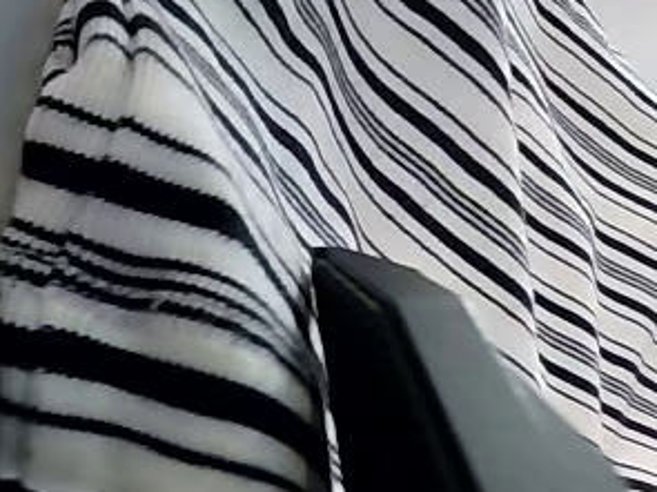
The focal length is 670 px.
The distance of the surface at (181, 130) from the surface at (27, 433) is about 3.8 centimeters.
Relative to the camera, the surface at (626, 125) sits at a depth of 26.2 centimeters.
Of the surface at (491, 5) and the surface at (341, 299), the more remote from the camera is the surface at (491, 5).
The surface at (27, 433) has a depth from the camera of 6.8 centimeters.
The surface at (486, 210) appears at a camera distance of 15.4 centimeters.
The z-distance from the camera to the surface at (206, 150) is 7.7 centimeters.
The surface at (181, 130) has a depth from the camera of 7.7 centimeters.
The surface at (486, 210) and the surface at (341, 299) are 8.6 centimeters apart.
